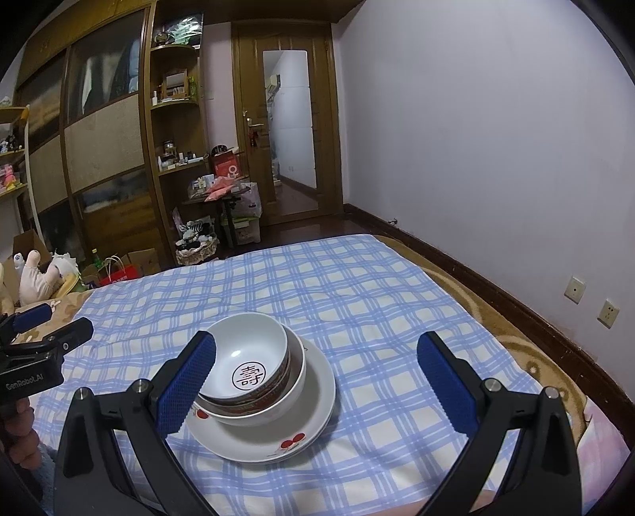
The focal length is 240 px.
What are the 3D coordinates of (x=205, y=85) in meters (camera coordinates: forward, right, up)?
(1.447, -0.907, 1.447)

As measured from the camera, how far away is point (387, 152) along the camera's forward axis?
62.22 inches

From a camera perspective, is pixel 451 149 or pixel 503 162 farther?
pixel 451 149

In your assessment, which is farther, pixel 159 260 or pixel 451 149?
pixel 159 260

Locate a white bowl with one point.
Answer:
(296, 381)

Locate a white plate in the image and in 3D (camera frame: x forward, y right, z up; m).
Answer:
(314,413), at (0.226, -0.003, -0.159)

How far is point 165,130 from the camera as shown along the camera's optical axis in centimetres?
123.9

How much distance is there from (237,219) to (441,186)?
1.354 meters

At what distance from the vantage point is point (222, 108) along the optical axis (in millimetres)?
1593

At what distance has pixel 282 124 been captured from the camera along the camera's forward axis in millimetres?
1924

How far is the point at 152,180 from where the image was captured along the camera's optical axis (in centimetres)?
116.7

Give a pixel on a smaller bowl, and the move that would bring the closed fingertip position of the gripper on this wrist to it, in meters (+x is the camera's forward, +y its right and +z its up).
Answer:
(254, 353), offset (0.137, -0.074, -0.069)

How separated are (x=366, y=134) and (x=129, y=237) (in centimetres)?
191.9

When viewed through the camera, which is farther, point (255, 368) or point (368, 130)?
point (368, 130)

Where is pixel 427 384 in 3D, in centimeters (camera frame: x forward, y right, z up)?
(25.4, 13.7, -14.9)

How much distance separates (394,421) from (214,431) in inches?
7.76

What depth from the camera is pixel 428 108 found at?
1076 mm

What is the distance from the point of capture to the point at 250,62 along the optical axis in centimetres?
147.7

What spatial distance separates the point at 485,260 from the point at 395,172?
87.1 centimetres

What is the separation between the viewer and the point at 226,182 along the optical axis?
4.097ft
